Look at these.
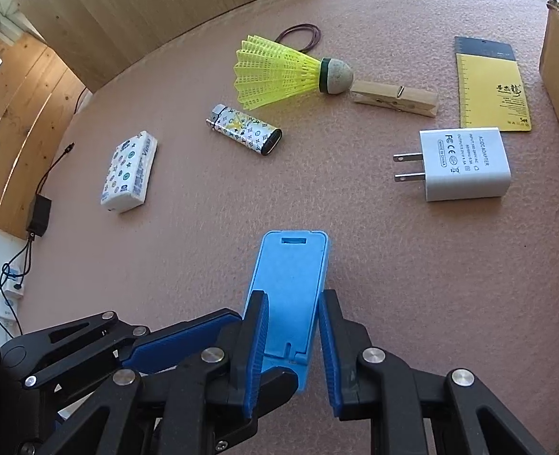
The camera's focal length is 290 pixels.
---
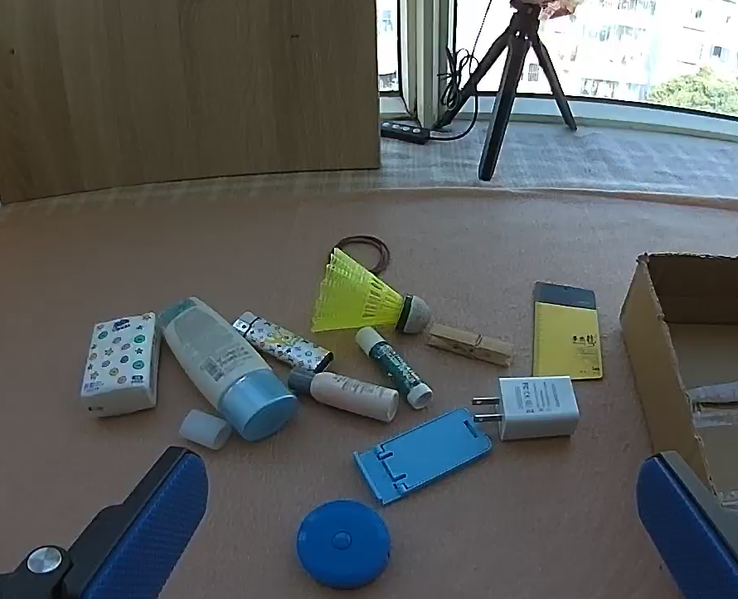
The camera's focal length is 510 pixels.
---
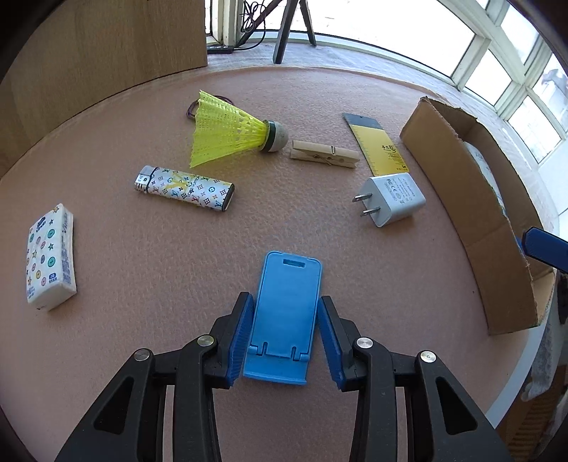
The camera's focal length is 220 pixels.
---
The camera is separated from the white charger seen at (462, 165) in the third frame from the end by 12.2 cm.
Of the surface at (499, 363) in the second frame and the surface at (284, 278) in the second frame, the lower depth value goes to the surface at (499, 363) in the second frame.
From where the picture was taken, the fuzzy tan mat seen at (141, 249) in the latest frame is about 12.8 cm away.
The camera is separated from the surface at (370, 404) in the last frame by 4.7 cm.
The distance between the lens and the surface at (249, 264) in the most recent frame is 13.6 cm.
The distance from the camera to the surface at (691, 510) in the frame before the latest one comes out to 7.3 cm.
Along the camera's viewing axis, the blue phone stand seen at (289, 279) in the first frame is 13.5 cm out.
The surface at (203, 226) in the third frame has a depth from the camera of 14.1 cm.
